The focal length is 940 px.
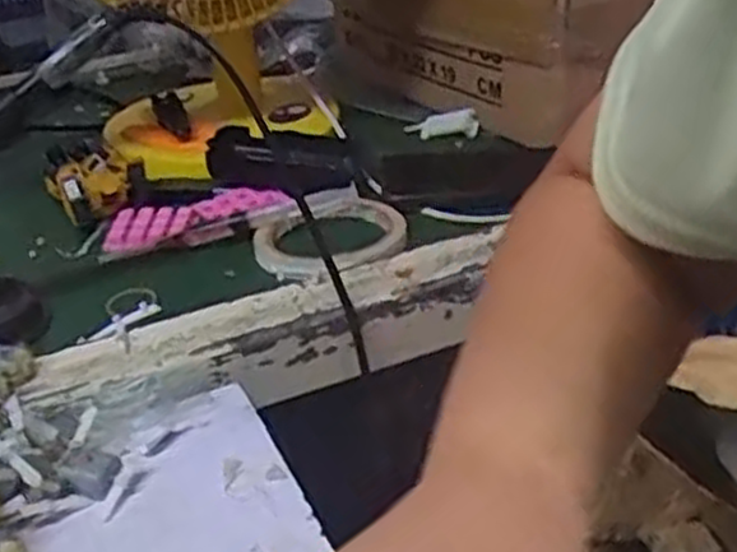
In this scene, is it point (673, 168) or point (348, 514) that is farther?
point (348, 514)

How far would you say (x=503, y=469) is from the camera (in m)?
0.226

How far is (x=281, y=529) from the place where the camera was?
0.400 m

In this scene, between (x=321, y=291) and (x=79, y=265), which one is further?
(x=79, y=265)

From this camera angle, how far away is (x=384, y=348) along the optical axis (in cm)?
54.3

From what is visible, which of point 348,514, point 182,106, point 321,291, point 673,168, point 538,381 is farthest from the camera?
point 348,514

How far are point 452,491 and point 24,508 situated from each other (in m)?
0.260

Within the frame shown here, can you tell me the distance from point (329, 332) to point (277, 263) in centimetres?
6.8

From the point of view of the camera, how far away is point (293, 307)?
52.7 cm

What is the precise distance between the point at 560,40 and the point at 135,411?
397 mm

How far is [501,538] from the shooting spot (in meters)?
0.202

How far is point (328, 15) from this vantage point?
3.012 ft

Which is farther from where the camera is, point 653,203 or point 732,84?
point 653,203

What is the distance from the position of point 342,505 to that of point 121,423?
1.799ft

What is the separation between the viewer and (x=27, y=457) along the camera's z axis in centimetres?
41.9

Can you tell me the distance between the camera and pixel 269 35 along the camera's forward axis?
85.9 cm

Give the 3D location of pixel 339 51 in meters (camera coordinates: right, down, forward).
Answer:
(-0.027, -0.211, 0.876)

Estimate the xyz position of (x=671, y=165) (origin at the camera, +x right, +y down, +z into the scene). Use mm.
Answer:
(97, -36, 307)

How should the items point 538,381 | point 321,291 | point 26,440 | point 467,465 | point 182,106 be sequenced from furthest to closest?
point 182,106 > point 321,291 > point 26,440 > point 538,381 > point 467,465

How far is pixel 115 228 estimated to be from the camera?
640mm

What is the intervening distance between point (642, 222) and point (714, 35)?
0.232 feet

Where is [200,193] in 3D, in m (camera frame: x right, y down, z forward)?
(-0.121, -0.060, 0.672)

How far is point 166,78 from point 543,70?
431mm
